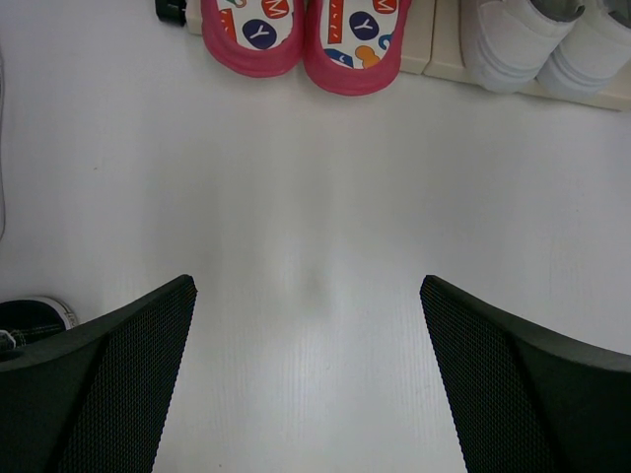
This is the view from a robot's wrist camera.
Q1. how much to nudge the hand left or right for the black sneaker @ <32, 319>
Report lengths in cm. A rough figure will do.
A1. left by 21

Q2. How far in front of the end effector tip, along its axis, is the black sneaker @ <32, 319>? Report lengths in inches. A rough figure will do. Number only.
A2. 2

